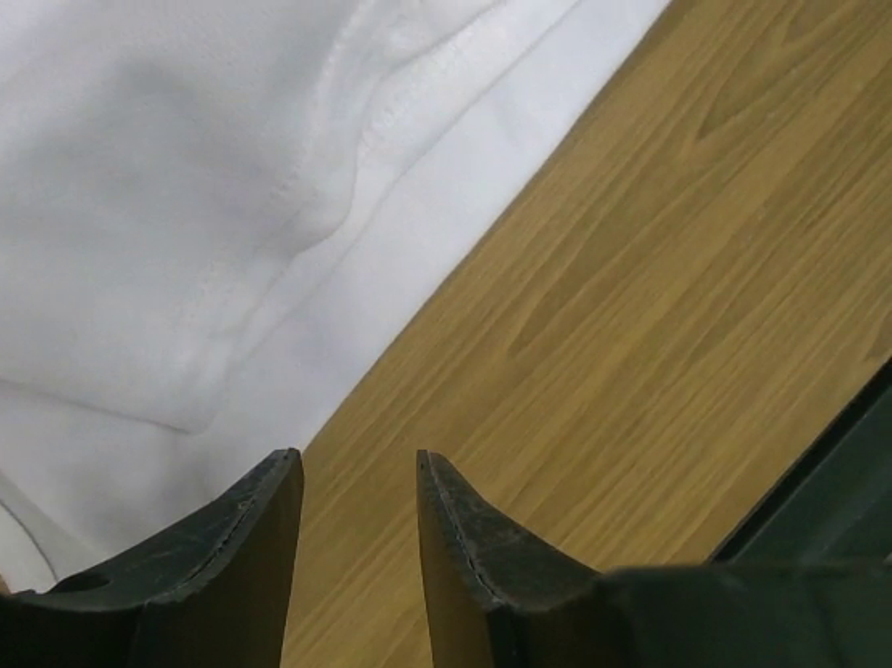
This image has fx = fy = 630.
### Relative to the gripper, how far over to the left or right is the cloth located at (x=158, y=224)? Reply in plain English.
4.7 centimetres to the left to line up with the cloth located at (x=158, y=224).

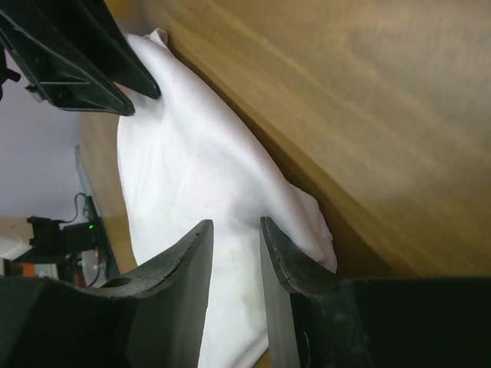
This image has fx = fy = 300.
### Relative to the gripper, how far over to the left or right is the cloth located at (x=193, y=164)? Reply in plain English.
2.8 centimetres to the left to line up with the cloth located at (x=193, y=164).

